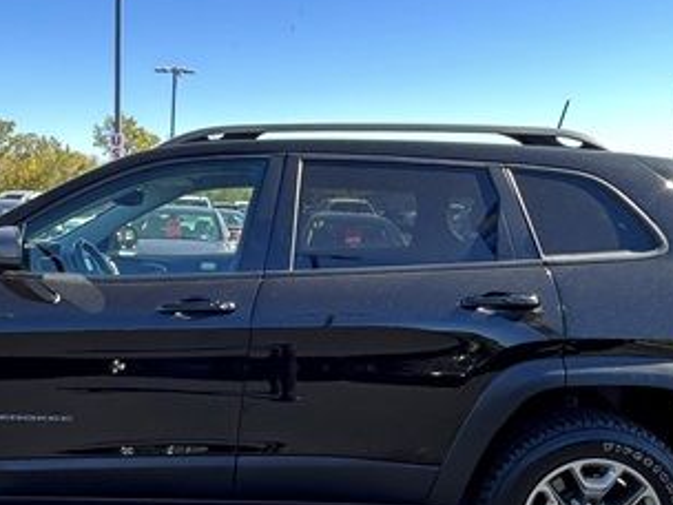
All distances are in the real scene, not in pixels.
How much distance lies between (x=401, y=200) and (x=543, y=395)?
92 cm

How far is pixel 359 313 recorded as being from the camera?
9.37 ft

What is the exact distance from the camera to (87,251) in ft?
10.2

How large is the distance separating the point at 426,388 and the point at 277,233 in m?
0.82

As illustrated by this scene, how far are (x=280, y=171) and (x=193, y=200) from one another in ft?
1.34

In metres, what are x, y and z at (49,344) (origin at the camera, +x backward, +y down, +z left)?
(-2.77, 0.35, 1.09)

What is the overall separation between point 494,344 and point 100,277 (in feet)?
4.98

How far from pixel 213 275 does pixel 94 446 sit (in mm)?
806

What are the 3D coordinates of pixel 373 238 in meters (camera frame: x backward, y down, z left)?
(-3.05, -0.05, -0.13)

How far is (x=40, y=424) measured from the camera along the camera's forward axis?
9.17 ft

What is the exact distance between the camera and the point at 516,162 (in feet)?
10.3

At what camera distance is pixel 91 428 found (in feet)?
9.21

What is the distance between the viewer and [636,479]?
9.82ft

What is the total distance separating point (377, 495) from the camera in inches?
114

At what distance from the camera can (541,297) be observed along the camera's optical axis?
116 inches

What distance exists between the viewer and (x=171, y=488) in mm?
2852

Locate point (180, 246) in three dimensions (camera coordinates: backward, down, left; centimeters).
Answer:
(-314, -2, 65)

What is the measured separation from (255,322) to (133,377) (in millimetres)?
508
